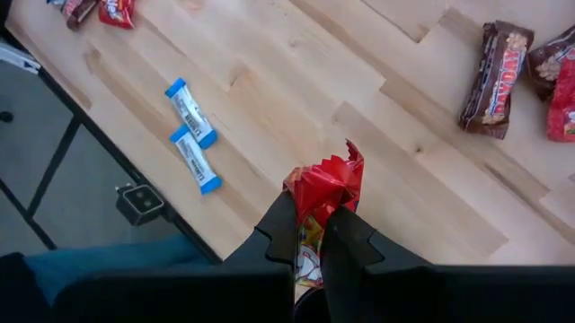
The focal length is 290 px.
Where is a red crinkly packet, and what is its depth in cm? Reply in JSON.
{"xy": [325, 183], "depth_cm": 11.1}
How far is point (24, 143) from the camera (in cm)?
187.7
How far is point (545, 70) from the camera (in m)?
0.245
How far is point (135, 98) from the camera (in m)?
0.426
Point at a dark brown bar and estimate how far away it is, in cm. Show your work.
Pixel: (493, 62)
Edges: (481, 134), (510, 23)
Size in pixels = √((510 - 481)² + (134 - 23)²) = 115 px
True size ≈ 9.6 cm
Depth = focal length × true size / size in pixels = 290 × 9.6 / 115 = 24.2 cm
